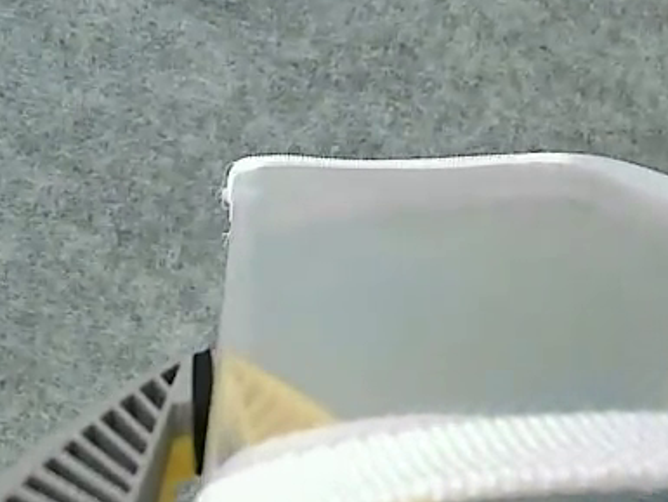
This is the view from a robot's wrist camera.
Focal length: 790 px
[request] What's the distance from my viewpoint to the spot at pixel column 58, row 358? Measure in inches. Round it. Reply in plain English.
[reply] About 10 in from the camera.
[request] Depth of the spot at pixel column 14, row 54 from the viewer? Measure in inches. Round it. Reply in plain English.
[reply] The depth is 11 in.
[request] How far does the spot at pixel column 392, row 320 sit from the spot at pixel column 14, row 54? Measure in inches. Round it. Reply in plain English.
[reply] roughly 6 in
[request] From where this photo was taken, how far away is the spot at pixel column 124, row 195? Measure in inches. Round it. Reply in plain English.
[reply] Somewhere near 11 in.
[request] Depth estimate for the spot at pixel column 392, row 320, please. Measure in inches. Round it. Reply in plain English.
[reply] Estimated at 10 in.
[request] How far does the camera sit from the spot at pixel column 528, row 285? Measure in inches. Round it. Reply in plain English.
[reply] Its depth is about 10 in.
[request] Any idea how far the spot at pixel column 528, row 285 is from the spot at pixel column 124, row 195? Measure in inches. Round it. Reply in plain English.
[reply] ~5 in
